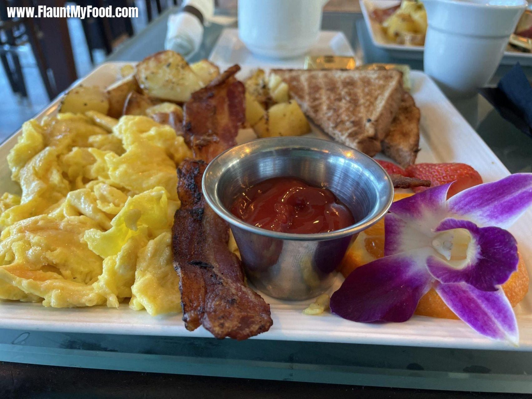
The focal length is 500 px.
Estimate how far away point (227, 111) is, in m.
0.252
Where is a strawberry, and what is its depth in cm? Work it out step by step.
Location: (446, 175)
Edges: (406, 171), (481, 179)
Apparent size = sqrt((481 - 406)^2 + (179 - 171)^2) = 75 px
Real size ≈ 3.2 cm
Distance = focal length * real size / apparent size = 500 * 3.2 / 75 = 21.3 cm
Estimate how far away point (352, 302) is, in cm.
16.4
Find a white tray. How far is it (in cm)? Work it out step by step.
Location: (246, 58)
Edges: (211, 53), (351, 48)
Apparent size = sqrt((351 - 211)^2 + (53 - 48)^2) = 140 px
Real size ≈ 10.6 cm
Distance = focal length * real size / apparent size = 500 * 10.6 / 140 = 37.9 cm
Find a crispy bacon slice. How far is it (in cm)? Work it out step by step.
Location: (211, 266)
Edges: (179, 167), (236, 338)
Apparent size = sqrt((236 - 179)^2 + (338 - 167)^2) = 180 px
Real size ≈ 6.1 cm
Distance = focal length * real size / apparent size = 500 * 6.1 / 180 = 16.9 cm
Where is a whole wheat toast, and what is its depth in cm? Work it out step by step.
Location: (348, 103)
Edges: (271, 71), (395, 116)
Apparent size = sqrt((395 - 271)^2 + (116 - 71)^2) = 132 px
Real size ≈ 7.3 cm
Distance = focal length * real size / apparent size = 500 * 7.3 / 132 = 27.7 cm
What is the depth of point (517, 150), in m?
0.265
